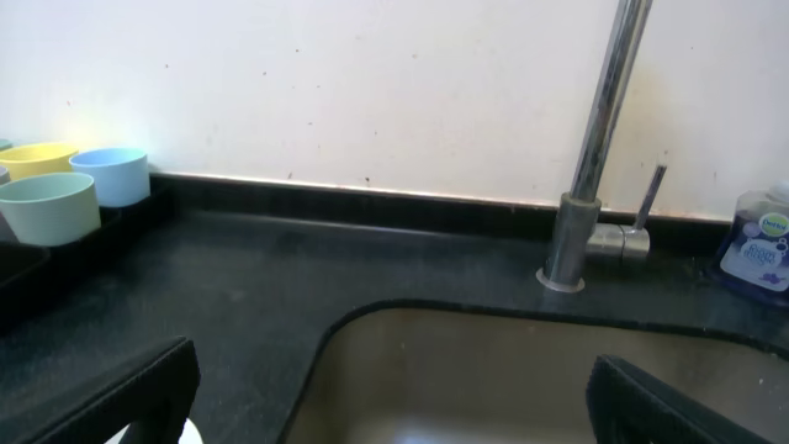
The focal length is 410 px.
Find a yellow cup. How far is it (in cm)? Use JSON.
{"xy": [37, 159], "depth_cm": 44.4}
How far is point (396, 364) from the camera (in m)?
0.33
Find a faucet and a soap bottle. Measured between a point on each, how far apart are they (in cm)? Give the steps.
Faucet: at (584, 236), depth ~ 37.1 cm
Soap bottle: at (752, 258), depth ~ 38.2 cm
Difference across the image ~ 16.8 cm
Depth difference = 38.2 - 37.1 = 1.1 cm
Straight-line distance = sqrt(difference across the image**2 + depth difference**2) = sqrt(16.8**2 + 1.1**2) = 16.8 cm
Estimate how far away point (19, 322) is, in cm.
33.3
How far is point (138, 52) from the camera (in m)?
0.47
